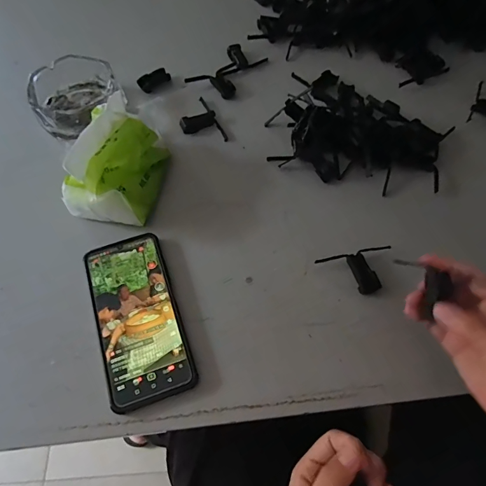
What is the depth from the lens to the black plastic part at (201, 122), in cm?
50.1
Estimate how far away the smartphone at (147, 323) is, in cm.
37.8
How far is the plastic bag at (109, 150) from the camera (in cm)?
41.5
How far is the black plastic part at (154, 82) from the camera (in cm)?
53.9
